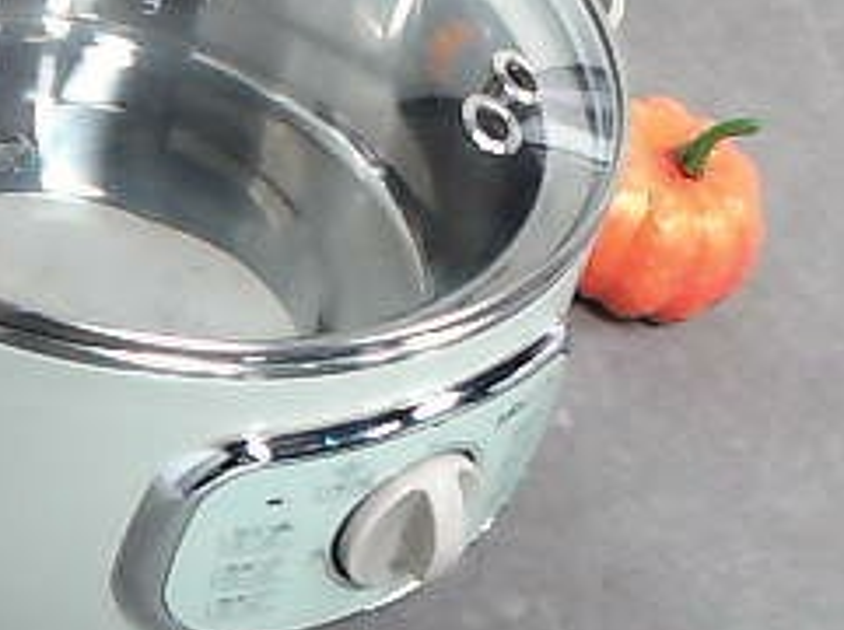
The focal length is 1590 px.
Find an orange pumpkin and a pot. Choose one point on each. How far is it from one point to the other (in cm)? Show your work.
Orange pumpkin: pixel (681, 232), depth ≈ 53.2 cm
Pot: pixel (99, 138), depth ≈ 49.5 cm
Gap in the image plane ≈ 18.8 cm
Depth gap = 53.2 − 49.5 = 3.7 cm
Distance = √(gap in the image plane² + depth gap²) = √(18.8² + 3.7²) = 19.2 cm
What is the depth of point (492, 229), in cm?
40.8
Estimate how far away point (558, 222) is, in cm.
37.5
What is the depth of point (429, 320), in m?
0.338
